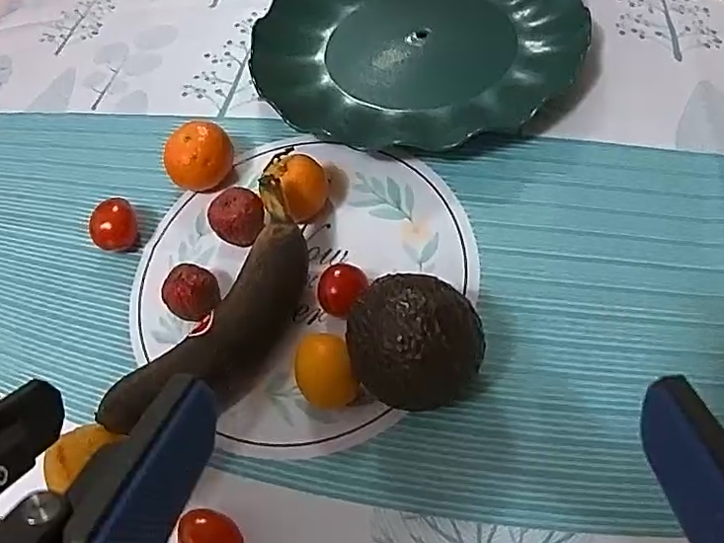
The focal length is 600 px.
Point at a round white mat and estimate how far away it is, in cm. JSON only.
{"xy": [417, 218], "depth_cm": 33.9}
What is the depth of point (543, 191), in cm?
34.2
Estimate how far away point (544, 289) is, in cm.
30.7
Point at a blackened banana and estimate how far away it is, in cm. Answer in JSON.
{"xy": [229, 337], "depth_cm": 27.3}
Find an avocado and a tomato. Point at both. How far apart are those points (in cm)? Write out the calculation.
Avocado: at (414, 342), depth ≈ 24.3 cm
Tomato: at (209, 536), depth ≈ 22.8 cm
Gap in the image plane ≈ 12.8 cm
Depth gap = 24.3 − 22.8 = 1.5 cm
Distance = √(gap in the image plane² + depth gap²) = √(12.8² + 1.5²) = 12.9 cm
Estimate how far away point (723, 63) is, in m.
0.39
